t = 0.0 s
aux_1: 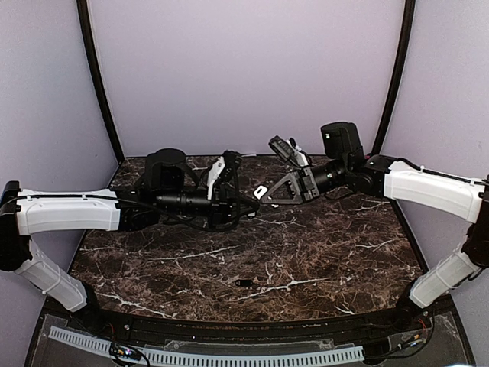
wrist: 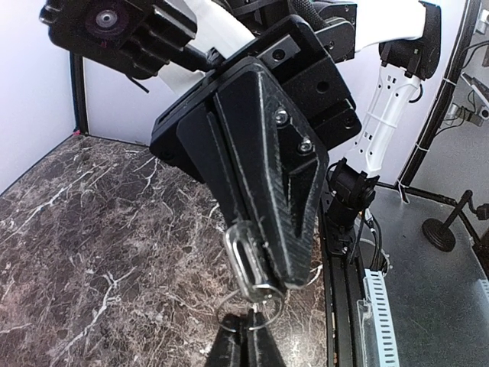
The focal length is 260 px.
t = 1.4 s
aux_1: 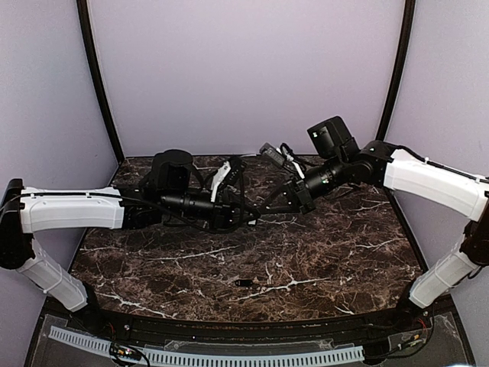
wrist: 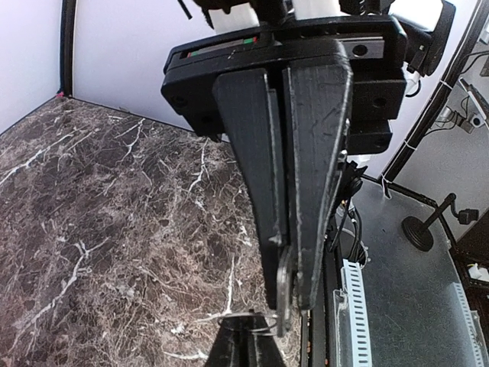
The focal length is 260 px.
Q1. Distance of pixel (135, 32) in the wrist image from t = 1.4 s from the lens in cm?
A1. 56 centimetres

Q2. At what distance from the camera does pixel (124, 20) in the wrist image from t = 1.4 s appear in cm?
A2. 54 centimetres

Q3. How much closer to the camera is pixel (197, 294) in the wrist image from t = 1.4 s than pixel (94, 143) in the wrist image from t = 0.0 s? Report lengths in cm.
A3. 31 centimetres

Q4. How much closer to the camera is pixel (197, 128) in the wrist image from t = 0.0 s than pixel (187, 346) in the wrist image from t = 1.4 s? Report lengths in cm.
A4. 17 centimetres

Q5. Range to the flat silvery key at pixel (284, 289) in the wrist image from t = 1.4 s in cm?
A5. 7 centimetres

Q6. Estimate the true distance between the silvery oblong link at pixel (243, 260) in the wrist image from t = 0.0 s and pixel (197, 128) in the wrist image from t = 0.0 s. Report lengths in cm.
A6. 6 centimetres

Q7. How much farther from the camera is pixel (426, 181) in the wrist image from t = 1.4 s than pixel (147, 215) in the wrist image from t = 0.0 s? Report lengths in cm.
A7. 27 centimetres

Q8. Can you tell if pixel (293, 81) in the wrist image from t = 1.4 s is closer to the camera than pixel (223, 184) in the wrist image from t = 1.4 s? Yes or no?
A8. yes

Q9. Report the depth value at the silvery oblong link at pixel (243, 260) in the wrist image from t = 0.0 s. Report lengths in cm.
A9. 8 centimetres

